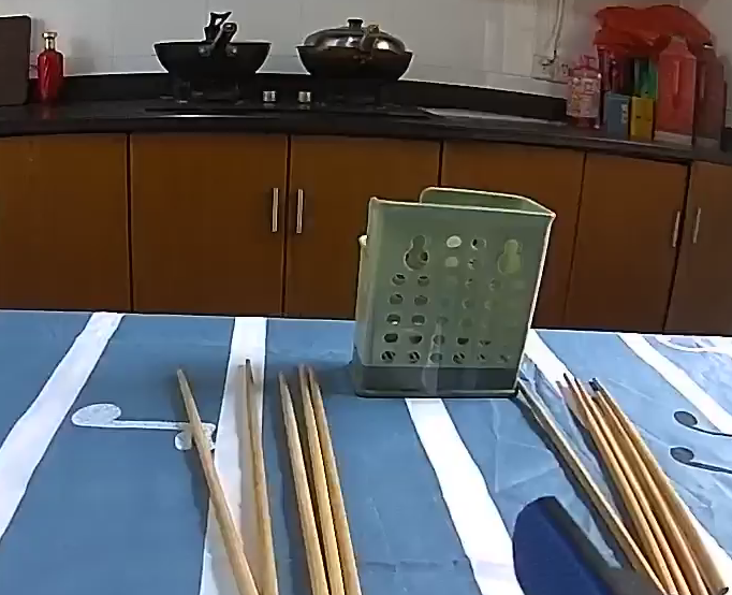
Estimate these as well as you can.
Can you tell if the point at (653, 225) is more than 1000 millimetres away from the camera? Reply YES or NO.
YES.

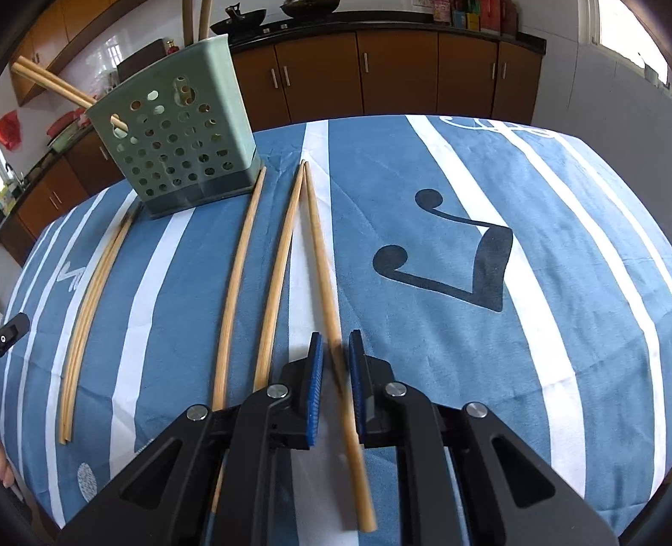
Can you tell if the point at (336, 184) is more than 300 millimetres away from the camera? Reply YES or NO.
NO.

